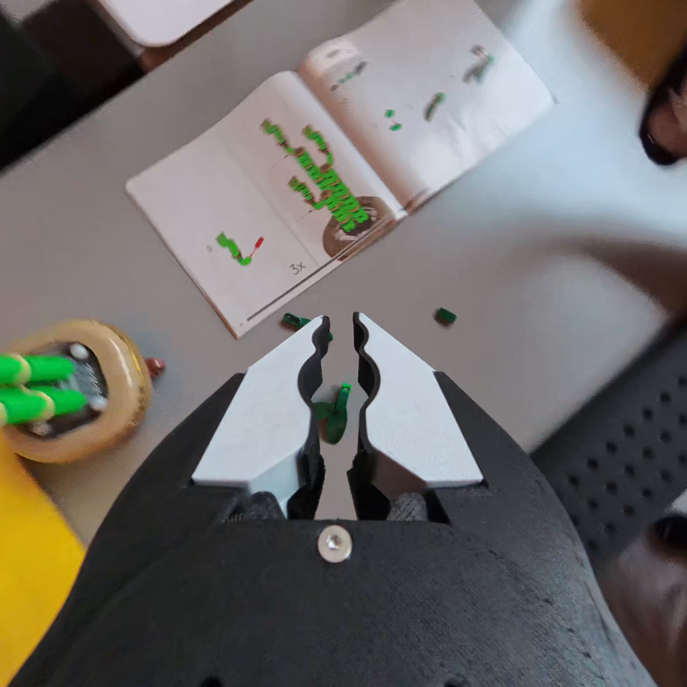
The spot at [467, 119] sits 282 millimetres from the camera.
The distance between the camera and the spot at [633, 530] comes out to 236 millimetres.
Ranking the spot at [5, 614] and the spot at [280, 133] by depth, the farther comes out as the spot at [280, 133].
